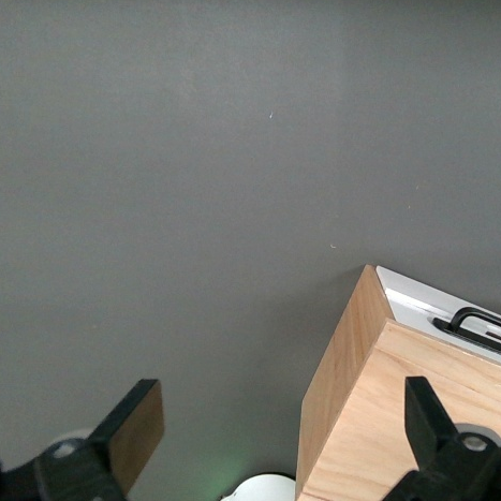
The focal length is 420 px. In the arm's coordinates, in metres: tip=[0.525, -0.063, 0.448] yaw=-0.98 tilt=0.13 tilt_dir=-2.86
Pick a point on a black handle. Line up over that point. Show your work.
Black handle: pixel (466, 312)
Where the gripper would land: (316, 225)
Offset right in the picture ≈ 0.170 m
Offset up in the picture ≈ -0.075 m
Picture right, in the arm's axes = (cos(yaw), sin(yaw)) = (cos(-0.98), sin(-0.98)) = (0.557, -0.830)
Picture up, in the arm's axes = (-sin(yaw), cos(yaw)) = (0.830, 0.557)
Move = offset right · picture right + offset up · picture up = 0.170 · (0.557, -0.830) + (-0.075) · (0.830, 0.557) = (0.032, -0.183) m
New position = tip + move = (0.525, -0.063) + (0.032, -0.183) = (0.557, -0.246) m
Length of the move = √(0.032² + (-0.183)²) = 0.186 m
Lined up to begin with (within 0.02 m)? 0.186 ≥ 0.02, so no
